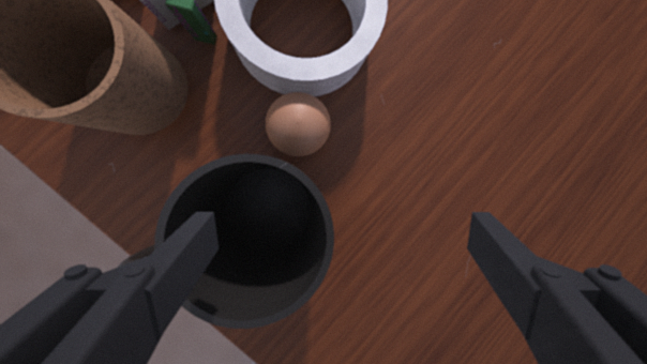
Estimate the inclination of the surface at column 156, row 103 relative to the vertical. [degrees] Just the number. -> 0
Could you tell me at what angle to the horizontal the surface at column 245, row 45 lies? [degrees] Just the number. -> 0
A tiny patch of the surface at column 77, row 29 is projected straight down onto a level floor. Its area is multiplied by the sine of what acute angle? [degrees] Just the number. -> 0
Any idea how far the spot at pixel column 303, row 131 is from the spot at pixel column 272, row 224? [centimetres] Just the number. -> 8
